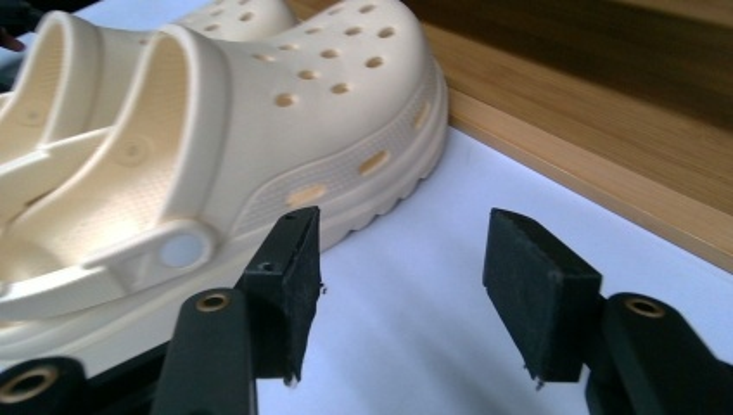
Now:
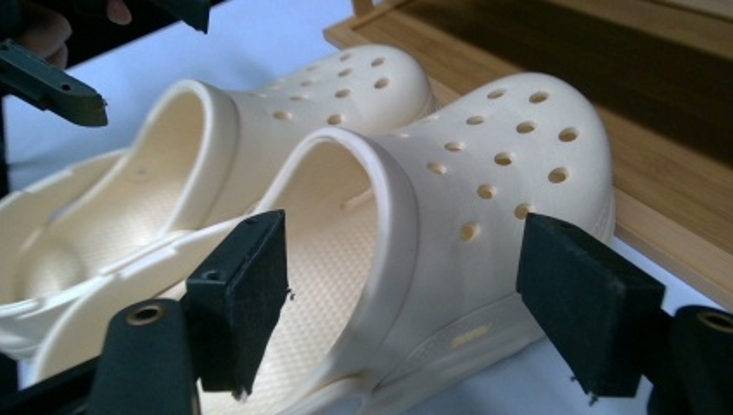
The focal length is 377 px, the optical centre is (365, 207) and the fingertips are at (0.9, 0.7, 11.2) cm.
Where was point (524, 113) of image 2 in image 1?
[353, 21]
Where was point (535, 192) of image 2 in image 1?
[352, 75]
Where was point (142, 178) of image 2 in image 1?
[36, 122]
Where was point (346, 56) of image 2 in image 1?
[220, 1]
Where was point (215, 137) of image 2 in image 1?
[76, 55]
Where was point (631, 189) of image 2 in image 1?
[472, 92]
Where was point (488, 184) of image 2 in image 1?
[310, 70]
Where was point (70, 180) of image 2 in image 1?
out of view
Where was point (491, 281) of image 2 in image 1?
[310, 141]
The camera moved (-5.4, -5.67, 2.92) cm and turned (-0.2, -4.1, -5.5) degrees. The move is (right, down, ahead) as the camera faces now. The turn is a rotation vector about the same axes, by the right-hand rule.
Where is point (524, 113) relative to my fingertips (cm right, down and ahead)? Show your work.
Same point in image 1: (353, 21)
Lens distortion: small
With the camera's turn undone = (353, 21) rotated by (0.2, 4.1, 5.5) degrees = (398, 20)
Disparity in x = 398 - 524 = -126 px
Pixels from centre = 398 - 365 = 33 px
Depth = (focal length * move right - pixels from centre * move ahead) / disparity = (377 * (-5.4) - 33 * 2.92) / (-126) = (-2035.8 - 96.36) / (-126) = -2132.16 / (-126) = 16.9 cm
Right of the camera = (x - centre x) * depth / focal length = (524 - 365) * 16.9 / 377 = 7.1 cm
Down from the camera = (y - centre y) * depth / focal length = (113 - 207) * 16.9 / 377 = -4.2 cm
Offset = (right, down, depth) - fingertips = (7.1, -4.2, 16.9) - (0.9, 0.7, 11.2) = (6.2, -4.9, 5.7) cm
Is that point where the fingertips would close? no
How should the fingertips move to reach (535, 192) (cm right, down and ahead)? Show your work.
Same point in image 1: (352, 75)
Lens distortion: small
With the camera's turn undone = (352, 75) rotated by (0.2, 4.1, 5.5) degrees = (392, 74)
Disparity in x = 392 - 535 = -143 px
Pixels from centre = 392 - 365 = 27 px
Depth = (focal length * move right - pixels from centre * move ahead) / disparity = (377 * (-5.4) - 27 * 2.92) / (-143) = (-2035.8 - 78.84) / (-143) = -2114.64 / (-143) = 14.8 cm
Right of the camera = (x - centre x) * depth / focal length = (535 - 365) * 14.8 / 377 = 6.7 cm
Down from the camera = (y - centre y) * depth / focal length = (192 - 207) * 14.8 / 377 = -0.6 cm
Offset = (right, down, depth) - fingertips = (6.7, -0.6, 14.8) - (0.9, 0.7, 11.2) = (5.8, -1.3, 3.6) cm
Is that point where the fingertips would close? no
